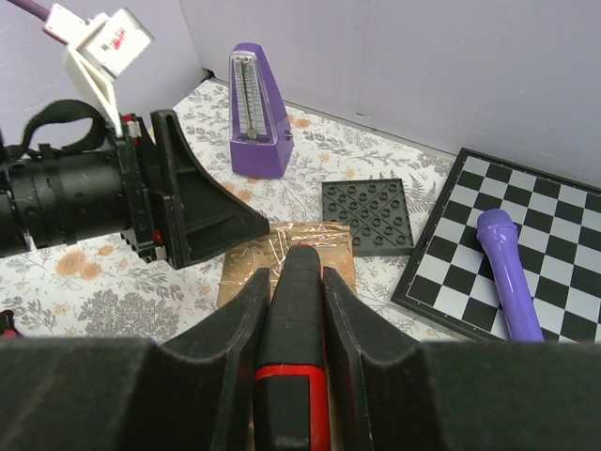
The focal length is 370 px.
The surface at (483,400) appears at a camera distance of 3 cm.
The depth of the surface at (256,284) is 12 cm.
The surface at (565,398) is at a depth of 3 cm.
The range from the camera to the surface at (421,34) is 54 cm.
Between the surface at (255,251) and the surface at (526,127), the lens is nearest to the surface at (255,251).
